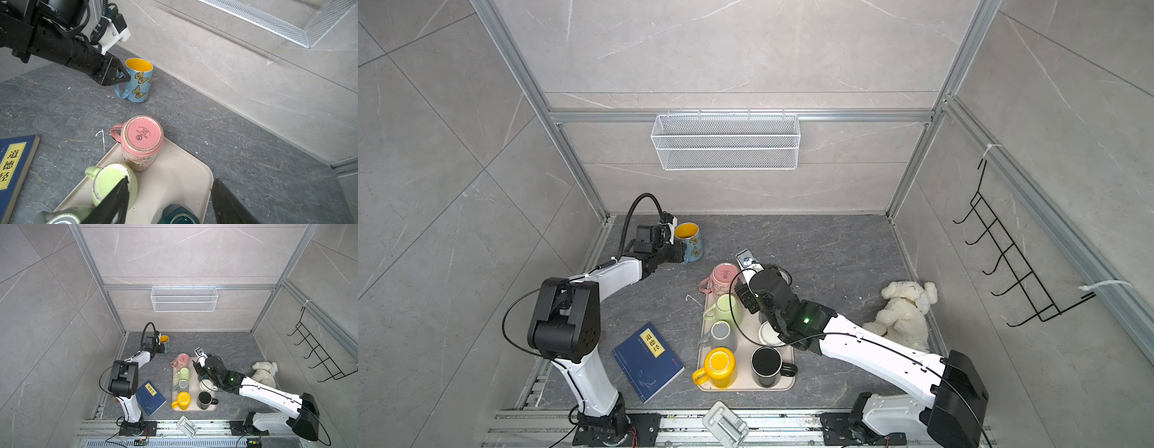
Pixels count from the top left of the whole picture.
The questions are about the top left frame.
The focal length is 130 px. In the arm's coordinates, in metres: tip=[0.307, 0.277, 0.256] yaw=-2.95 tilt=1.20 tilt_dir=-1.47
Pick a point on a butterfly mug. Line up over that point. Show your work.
Butterfly mug: pixel (140, 81)
Where the gripper would land: (147, 214)
Offset right in the picture ≈ -0.070 m
Offset up in the picture ≈ 0.297 m
Picture right, in the arm's axes = (cos(yaw), sin(yaw)) = (cos(-2.95), sin(-2.95)) = (-0.982, -0.190)
Picture up, in the arm's axes = (-sin(yaw), cos(yaw)) = (0.190, -0.982)
Move = offset right * picture right + offset up * picture up = -0.070 * (-0.982, -0.190) + 0.297 * (0.190, -0.982) = (0.125, -0.278) m
Goal = tip + move = (0.307, 0.277) + (0.125, -0.278) = (0.432, -0.001) m
Length of the move = sqrt(0.125^2 + (-0.278)^2) = 0.305 m
Already lined up (within 0.02 m)? 0.305 >= 0.02, so no
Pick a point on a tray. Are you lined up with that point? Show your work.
Tray: pixel (179, 155)
Where the gripper would land: (147, 214)
Offset right in the picture ≈ 0.074 m
Offset up in the picture ≈ 0.131 m
Picture right, in the arm's axes = (cos(yaw), sin(yaw)) = (cos(-2.95), sin(-2.95)) = (-0.982, -0.190)
Picture up, in the arm's axes = (-sin(yaw), cos(yaw)) = (0.190, -0.982)
Move = offset right * picture right + offset up * picture up = 0.074 * (-0.982, -0.190) + 0.131 * (0.190, -0.982) = (-0.048, -0.143) m
Goal = tip + move = (0.307, 0.277) + (-0.048, -0.143) = (0.259, 0.134) m
Length of the move = sqrt((-0.048)^2 + (-0.143)^2) = 0.151 m
Lined up (within 0.02 m)? 0.151 >= 0.02, so no
